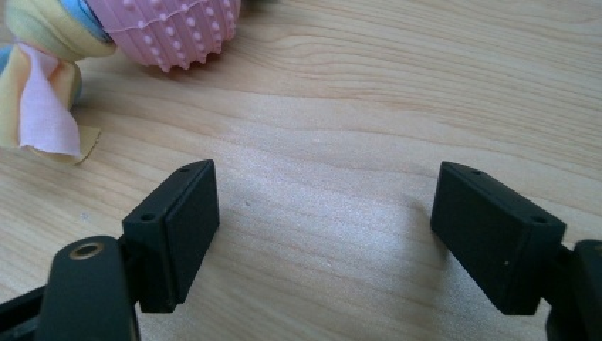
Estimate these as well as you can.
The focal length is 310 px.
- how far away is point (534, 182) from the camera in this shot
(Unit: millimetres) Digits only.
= 111
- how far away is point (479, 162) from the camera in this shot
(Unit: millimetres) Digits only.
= 115
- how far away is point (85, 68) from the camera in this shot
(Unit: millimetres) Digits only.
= 136
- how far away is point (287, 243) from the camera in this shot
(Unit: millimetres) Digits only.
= 101
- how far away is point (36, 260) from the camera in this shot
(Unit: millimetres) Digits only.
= 98
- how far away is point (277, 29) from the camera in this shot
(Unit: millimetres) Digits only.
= 149
